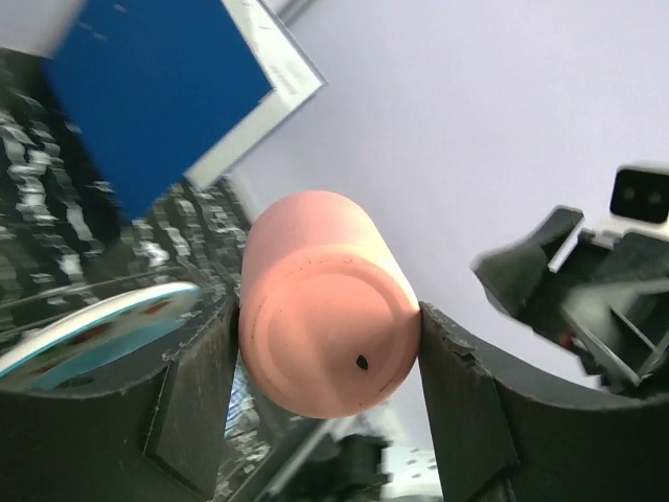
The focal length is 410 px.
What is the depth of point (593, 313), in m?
0.234
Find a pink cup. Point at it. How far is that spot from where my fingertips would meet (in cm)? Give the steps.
Where the fingertips would meet: at (330, 307), depth ≈ 14.9 cm
Pink cup: at (324, 303), depth ≈ 12.7 cm
Ahead = object depth - fingertip depth = 12.7 - 14.9 = -2.2 cm
Right of the fingertips ≈ -0.2 cm
Down from the fingertips ≈ -0.4 cm
Distance = sqrt(ahead^2 + right^2 + down^2) = sqrt((-2.2)^2 + (-0.2)^2 + (-0.4)^2) = 2.2 cm
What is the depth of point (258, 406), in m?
0.636
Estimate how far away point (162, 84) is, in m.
0.524
